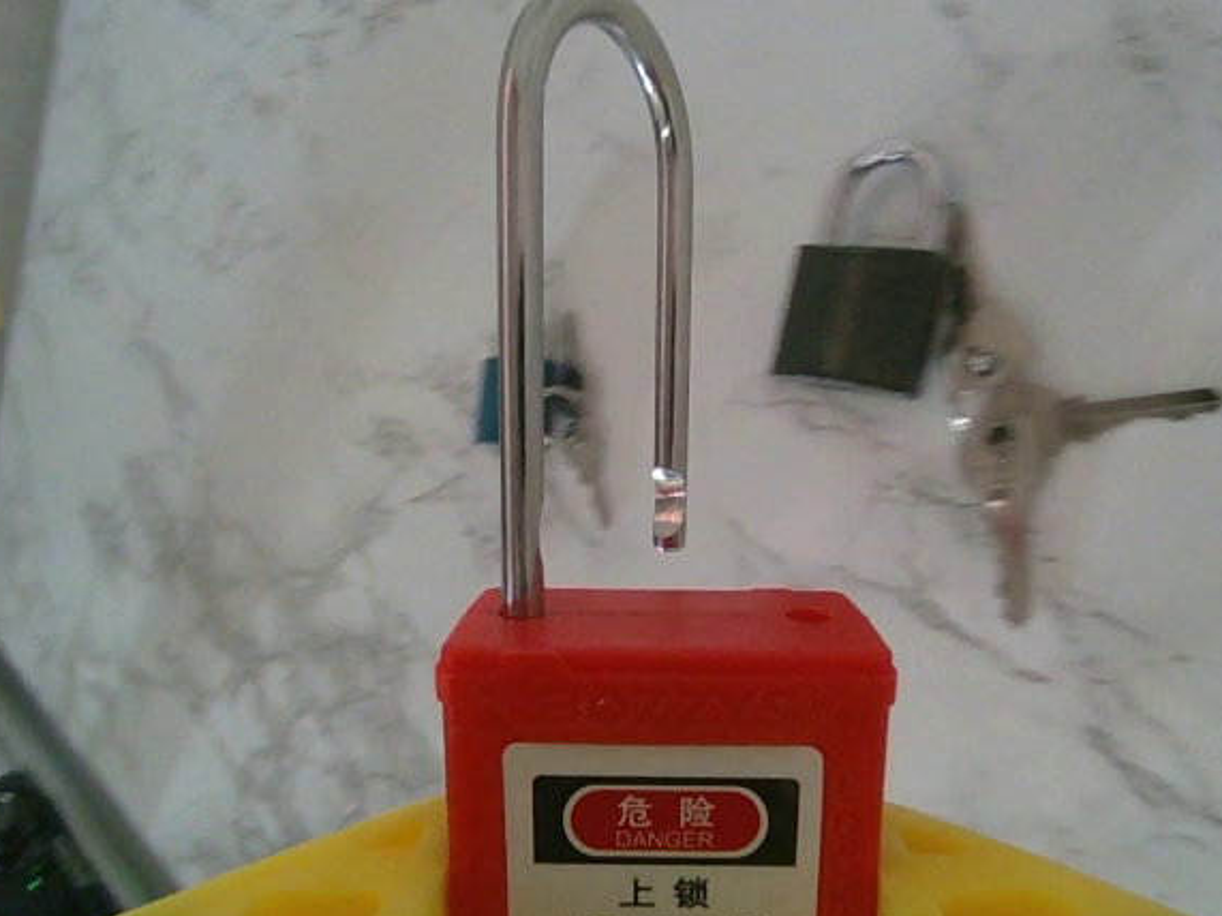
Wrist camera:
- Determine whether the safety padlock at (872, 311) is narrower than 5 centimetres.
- yes
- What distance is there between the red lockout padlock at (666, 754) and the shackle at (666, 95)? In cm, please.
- The estimated distance from the shackle at (666, 95) to the red lockout padlock at (666, 754) is 6.4 centimetres.
